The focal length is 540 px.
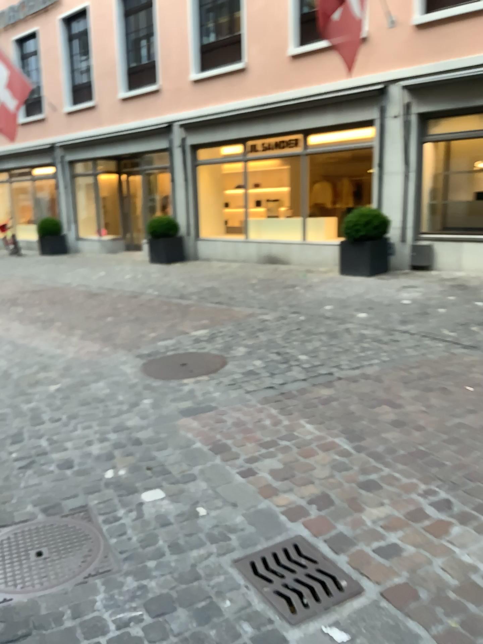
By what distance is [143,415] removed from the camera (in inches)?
135

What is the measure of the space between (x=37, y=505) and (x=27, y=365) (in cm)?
253

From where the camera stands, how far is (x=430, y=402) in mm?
3363

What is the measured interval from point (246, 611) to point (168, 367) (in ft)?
9.24

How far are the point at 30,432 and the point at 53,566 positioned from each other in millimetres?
1316

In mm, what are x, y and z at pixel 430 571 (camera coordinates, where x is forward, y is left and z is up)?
(1863, -653, -882)

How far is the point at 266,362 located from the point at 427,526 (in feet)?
7.90

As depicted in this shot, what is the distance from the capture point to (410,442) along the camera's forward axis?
2830 mm

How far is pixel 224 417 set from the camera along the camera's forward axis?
3.32m

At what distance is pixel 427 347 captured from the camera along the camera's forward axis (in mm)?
4570

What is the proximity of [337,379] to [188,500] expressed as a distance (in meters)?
1.79

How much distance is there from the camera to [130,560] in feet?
6.57

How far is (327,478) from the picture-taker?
2535 mm

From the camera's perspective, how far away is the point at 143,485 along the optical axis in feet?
8.33

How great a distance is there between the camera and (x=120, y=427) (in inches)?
127

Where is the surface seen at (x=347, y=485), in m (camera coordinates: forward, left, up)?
(2.46, -0.48, -0.77)

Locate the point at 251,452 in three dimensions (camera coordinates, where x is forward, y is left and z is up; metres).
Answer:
(2.83, -0.06, -0.72)

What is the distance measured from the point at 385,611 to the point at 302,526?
1.77 ft
